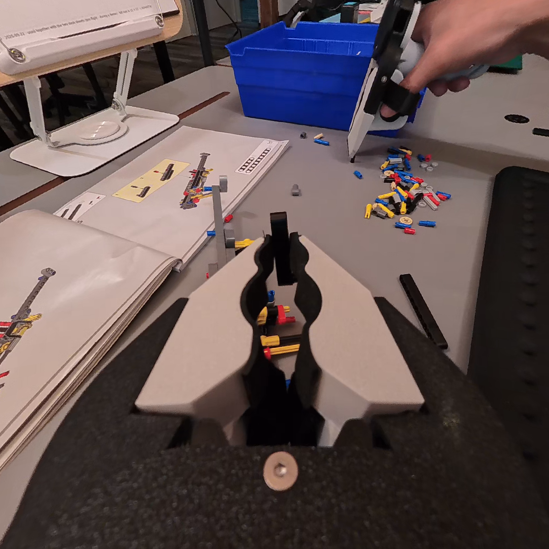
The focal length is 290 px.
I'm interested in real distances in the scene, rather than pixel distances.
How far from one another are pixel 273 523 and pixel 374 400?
0.032 metres

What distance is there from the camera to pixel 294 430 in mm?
178

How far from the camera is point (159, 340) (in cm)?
8.1

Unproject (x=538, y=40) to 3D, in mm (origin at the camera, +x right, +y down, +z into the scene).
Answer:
(242, -214, 250)

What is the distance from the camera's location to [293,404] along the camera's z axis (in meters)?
0.188

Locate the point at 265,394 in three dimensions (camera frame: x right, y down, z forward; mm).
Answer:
(-6, 80, 192)

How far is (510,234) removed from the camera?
0.822 ft

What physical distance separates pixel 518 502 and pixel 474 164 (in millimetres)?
433

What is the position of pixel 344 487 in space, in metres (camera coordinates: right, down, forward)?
(0.012, 0.036, 0.047)

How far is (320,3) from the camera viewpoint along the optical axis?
277 mm

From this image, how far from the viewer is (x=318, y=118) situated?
0.456 meters

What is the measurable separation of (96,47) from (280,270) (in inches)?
15.86

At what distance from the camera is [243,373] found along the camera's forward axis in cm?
7.1

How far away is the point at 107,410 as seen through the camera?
2.54 inches

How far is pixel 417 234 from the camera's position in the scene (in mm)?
287

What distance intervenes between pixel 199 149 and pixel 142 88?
3057mm

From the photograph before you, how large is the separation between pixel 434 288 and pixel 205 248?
218 mm
